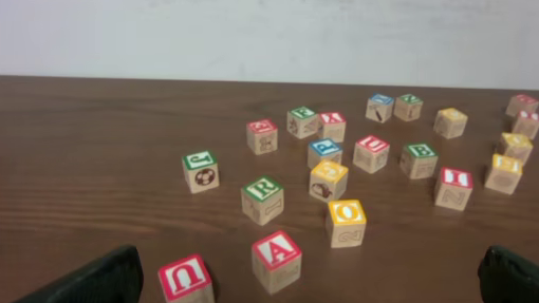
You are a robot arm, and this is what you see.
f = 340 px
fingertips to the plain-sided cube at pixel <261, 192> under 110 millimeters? No
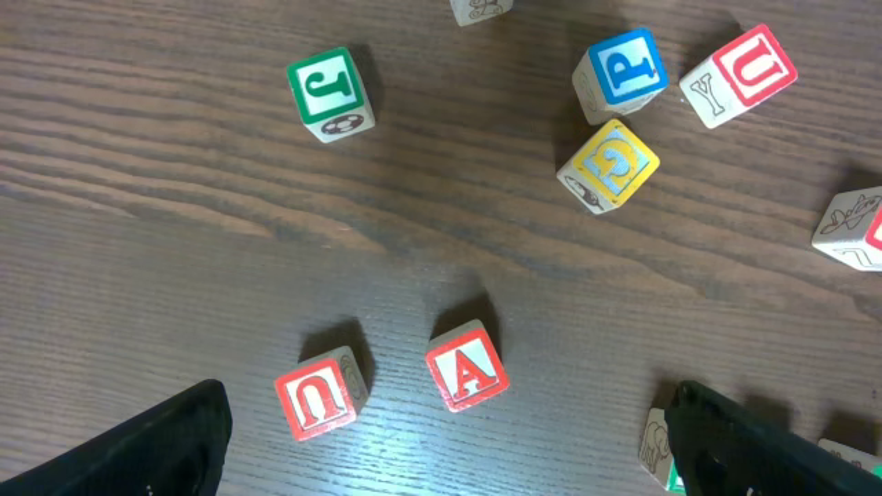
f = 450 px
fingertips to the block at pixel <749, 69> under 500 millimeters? Yes
